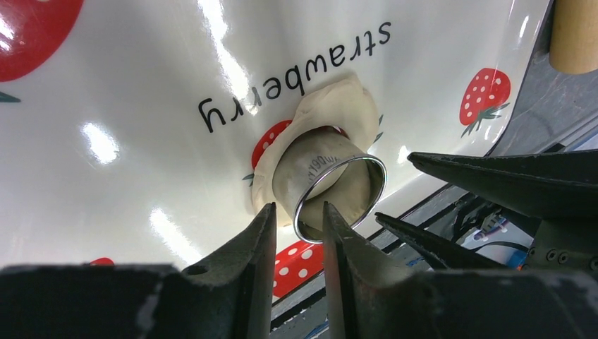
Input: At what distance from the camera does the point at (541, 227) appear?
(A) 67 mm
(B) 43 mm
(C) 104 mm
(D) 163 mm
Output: (D) 163 mm
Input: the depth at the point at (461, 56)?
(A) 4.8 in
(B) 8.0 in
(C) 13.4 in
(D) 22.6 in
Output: (B) 8.0 in
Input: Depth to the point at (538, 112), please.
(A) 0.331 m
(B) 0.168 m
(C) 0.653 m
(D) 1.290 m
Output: (A) 0.331 m
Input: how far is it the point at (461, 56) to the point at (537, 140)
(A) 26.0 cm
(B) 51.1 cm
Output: (A) 26.0 cm
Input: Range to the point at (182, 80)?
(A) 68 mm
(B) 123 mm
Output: (B) 123 mm
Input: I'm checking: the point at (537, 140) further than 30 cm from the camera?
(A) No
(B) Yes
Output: (B) Yes
